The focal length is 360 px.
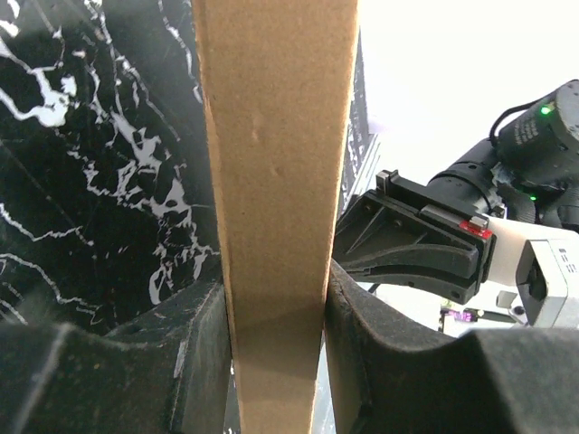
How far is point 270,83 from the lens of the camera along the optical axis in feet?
0.247

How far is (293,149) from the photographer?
3.26 inches

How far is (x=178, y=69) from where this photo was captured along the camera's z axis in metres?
0.207

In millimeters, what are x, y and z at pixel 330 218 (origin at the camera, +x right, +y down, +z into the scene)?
(12, 0, 93)

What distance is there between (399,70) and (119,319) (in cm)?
62.2

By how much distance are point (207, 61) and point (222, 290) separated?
2.49 inches

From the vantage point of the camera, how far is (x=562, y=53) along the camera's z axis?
537 millimetres

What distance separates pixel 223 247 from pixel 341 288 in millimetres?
36

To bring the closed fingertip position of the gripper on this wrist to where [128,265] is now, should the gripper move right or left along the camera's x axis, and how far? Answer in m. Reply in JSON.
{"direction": "left", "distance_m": 0.080}

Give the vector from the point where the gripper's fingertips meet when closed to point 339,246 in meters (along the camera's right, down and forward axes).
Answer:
(0.046, 0.002, 0.126)

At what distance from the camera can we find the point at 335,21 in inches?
2.71

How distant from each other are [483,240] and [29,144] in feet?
0.808

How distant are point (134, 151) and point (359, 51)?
522mm

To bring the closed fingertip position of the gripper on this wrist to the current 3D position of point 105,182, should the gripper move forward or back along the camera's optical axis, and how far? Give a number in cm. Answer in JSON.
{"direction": "forward", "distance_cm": 2.0}

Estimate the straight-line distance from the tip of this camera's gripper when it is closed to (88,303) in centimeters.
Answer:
9.4

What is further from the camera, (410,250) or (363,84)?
(363,84)

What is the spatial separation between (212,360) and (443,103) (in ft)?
2.244

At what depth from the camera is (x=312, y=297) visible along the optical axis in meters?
0.109

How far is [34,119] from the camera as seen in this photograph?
138mm

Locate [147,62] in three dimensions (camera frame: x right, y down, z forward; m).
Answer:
(-0.072, -0.082, 0.185)

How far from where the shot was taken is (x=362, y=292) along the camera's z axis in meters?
0.101

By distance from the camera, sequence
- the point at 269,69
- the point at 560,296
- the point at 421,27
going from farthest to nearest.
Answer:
1. the point at 421,27
2. the point at 560,296
3. the point at 269,69

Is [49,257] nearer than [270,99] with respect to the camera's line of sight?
No

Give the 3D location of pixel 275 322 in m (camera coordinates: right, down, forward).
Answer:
(-0.002, 0.033, 0.115)

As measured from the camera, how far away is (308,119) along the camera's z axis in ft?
0.260

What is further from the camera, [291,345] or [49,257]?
[49,257]

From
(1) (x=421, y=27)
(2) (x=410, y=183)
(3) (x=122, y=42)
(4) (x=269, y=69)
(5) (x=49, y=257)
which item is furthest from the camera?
(1) (x=421, y=27)
